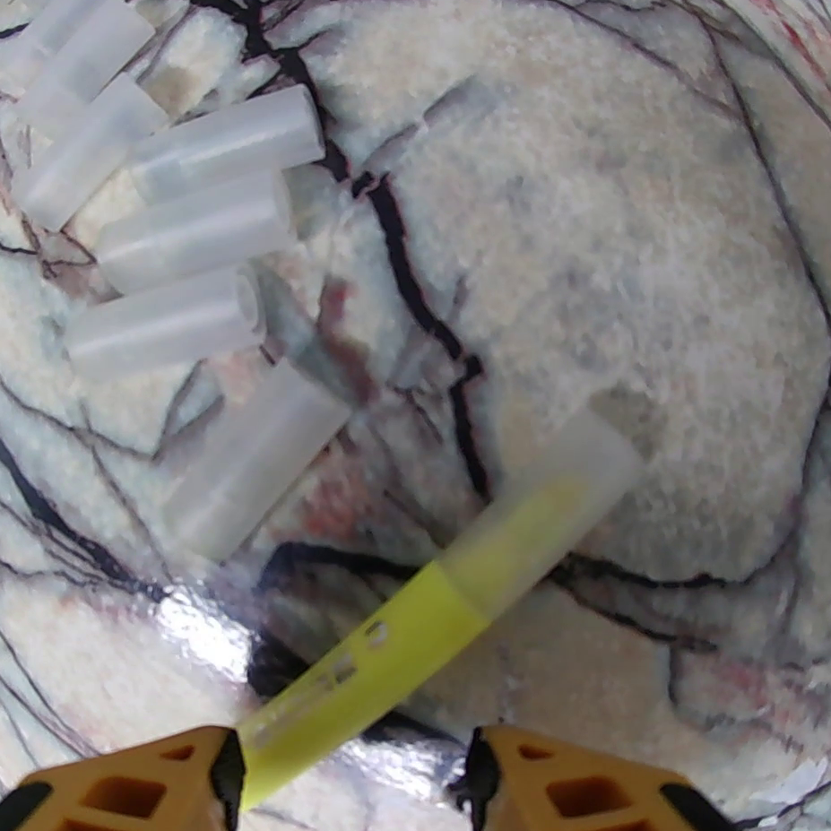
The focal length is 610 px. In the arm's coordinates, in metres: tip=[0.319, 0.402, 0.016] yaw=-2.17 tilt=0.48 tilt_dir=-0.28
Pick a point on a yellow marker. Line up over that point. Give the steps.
Yellow marker: pixel (416, 625)
Where the gripper would land: (375, 701)
Gap right in the image ≈ 0.006 m
Gap up in the image ≈ 0.015 m
Image right, in the arm's axes = (cos(yaw), sin(yaw)) = (cos(-2.17), sin(-2.17)) = (-0.564, -0.826)
Image up, in the arm's axes = (-sin(yaw), cos(yaw)) = (0.826, -0.564)
Move = gap right × image right + gap up × image up = 0.006 × (-0.564, -0.826) + 0.015 × (0.826, -0.564) = (0.009, -0.013) m
New position = tip + move = (0.319, 0.402) + (0.009, -0.013) = (0.328, 0.389) m
Length of the move = √(0.009² + (-0.013)²) = 0.016 m
Lined up already (within 0.02 m)? 0.016 < 0.02, so yes
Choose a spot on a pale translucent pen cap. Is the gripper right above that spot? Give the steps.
Pale translucent pen cap: pixel (572, 476)
Where the gripper would land: (375, 701)
Gap right in the image ≈ 0.031 m
Gap up in the image ≈ 0.038 m
Image right, in the arm's axes = (cos(yaw), sin(yaw)) = (cos(-2.17), sin(-2.17)) = (-0.564, -0.826)
Image up, in the arm's axes = (-sin(yaw), cos(yaw)) = (0.826, -0.564)
Move = gap right × image right + gap up × image up = 0.031 × (-0.564, -0.826) + 0.038 × (0.826, -0.564) = (0.014, -0.047) m
New position = tip + move = (0.319, 0.402) + (0.014, -0.047) = (0.333, 0.355) m
Length of the move = √(0.014² + (-0.047)²) = 0.049 m
Lined up (within 0.02 m)? 0.049 ≥ 0.02, so no
